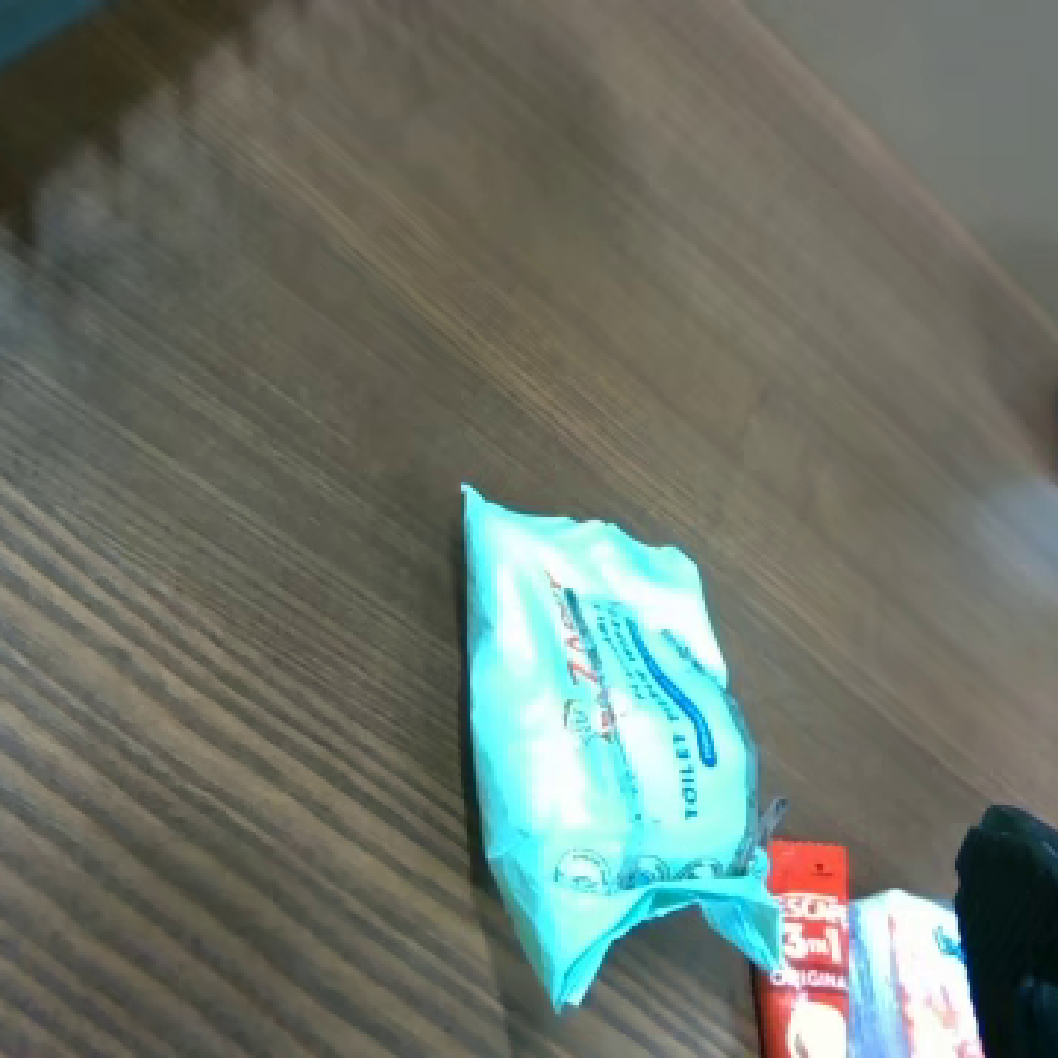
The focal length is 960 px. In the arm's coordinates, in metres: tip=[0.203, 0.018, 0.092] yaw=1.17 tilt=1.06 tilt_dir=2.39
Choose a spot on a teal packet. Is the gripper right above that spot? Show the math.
Teal packet: at (627, 827)
Where the gripper would land: (149, 951)
Gap right in the image ≈ 0.085 m
Gap up in the image ≈ 0.025 m
Image right, in the arm's axes = (cos(yaw), sin(yaw)) = (cos(1.17), sin(1.17)) = (0.390, 0.921)
Image up, in the arm's axes = (-sin(yaw), cos(yaw)) = (-0.921, 0.390)
Move = gap right * image right + gap up * image up = 0.085 * (0.390, 0.921) + 0.025 * (-0.921, 0.390) = (0.010, 0.088) m
Goal = tip + move = (0.203, 0.018) + (0.010, 0.088) = (0.213, 0.106) m
Length of the move = sqrt(0.010^2 + 0.088^2) = 0.089 m
Lined up (within 0.02 m)? 0.089 >= 0.02, so no
